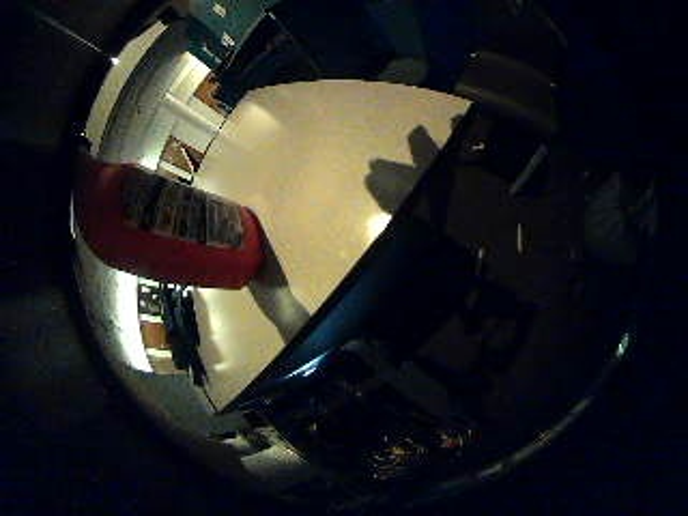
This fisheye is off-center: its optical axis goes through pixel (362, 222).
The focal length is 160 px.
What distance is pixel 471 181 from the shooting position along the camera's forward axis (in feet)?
2.64

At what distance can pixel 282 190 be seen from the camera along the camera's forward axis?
13.4 centimetres

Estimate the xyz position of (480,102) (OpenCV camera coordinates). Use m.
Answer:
(0.413, -0.405, 0.403)

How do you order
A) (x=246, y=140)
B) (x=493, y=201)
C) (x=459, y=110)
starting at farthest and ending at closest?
1. (x=493, y=201)
2. (x=246, y=140)
3. (x=459, y=110)

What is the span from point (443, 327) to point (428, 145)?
3.034 ft

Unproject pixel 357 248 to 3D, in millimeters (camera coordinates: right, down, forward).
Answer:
(-2, 17, 90)

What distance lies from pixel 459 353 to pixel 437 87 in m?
1.59

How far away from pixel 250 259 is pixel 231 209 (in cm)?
4.9

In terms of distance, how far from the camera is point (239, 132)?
282 mm

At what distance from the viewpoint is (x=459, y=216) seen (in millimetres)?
793

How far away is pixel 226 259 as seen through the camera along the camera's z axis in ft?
0.30

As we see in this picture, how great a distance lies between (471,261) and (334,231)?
865 mm

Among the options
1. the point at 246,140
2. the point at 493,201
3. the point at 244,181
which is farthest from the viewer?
the point at 493,201

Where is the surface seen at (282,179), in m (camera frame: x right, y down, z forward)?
(-0.073, -0.035, 0.139)

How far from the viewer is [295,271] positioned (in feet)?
0.34

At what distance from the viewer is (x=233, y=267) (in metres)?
0.09

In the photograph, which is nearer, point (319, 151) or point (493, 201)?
point (319, 151)

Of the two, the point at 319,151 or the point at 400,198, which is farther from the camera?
the point at 319,151

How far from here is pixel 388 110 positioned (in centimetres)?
10.8

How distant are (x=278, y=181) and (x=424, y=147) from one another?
0.13m

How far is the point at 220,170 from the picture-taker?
0.27 m

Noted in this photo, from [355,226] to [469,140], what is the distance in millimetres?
1141

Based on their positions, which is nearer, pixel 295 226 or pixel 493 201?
pixel 295 226
